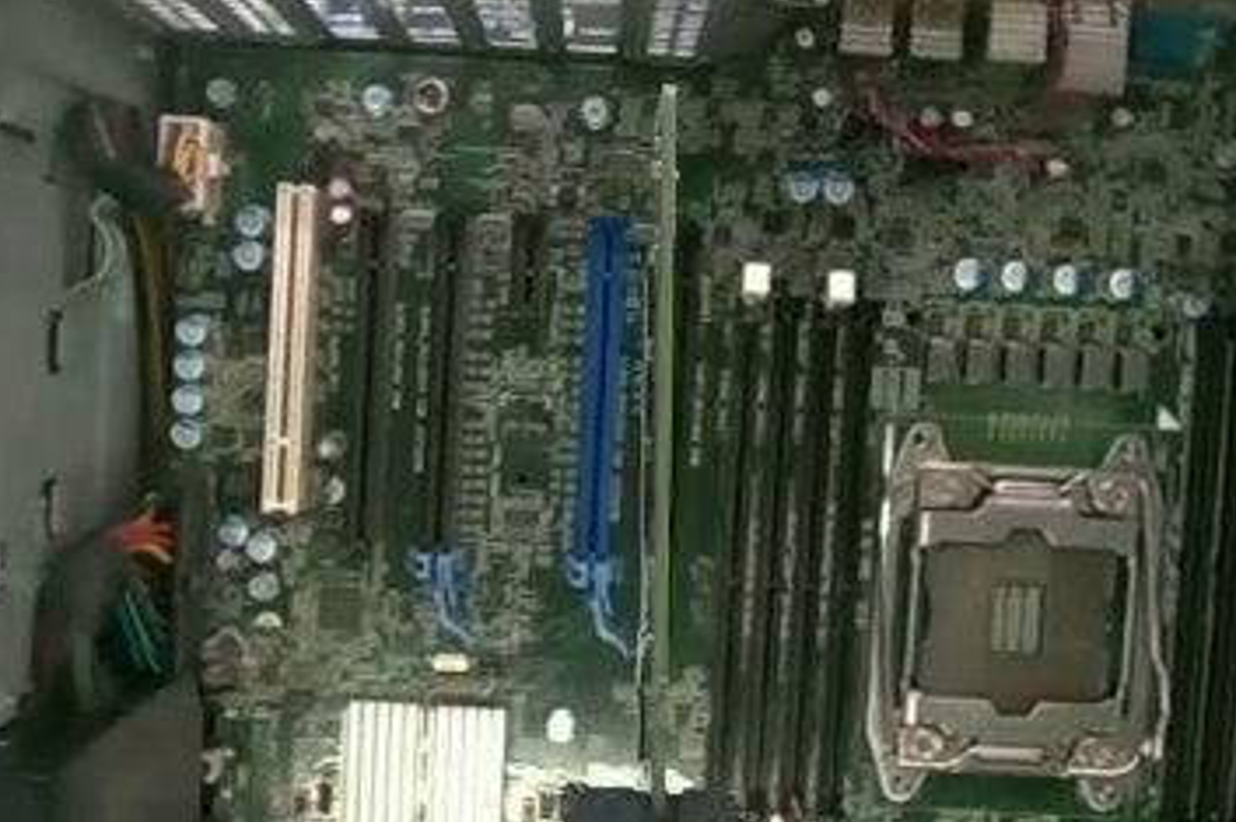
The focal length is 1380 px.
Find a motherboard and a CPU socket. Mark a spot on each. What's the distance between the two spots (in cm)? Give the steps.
Motherboard: pixel (835, 438), depth ≈ 37.1 cm
CPU socket: pixel (1013, 613), depth ≈ 37.1 cm
Offset across the image ≈ 6.8 cm
Depth offset = 37.1 − 37.1 = 0.0 cm
Distance = √(offset across the image² + depth offset²) = √(6.8² + 0.0²) = 6.8 cm
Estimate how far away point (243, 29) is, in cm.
35.5
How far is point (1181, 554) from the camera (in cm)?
37.2
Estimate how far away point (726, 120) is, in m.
0.369
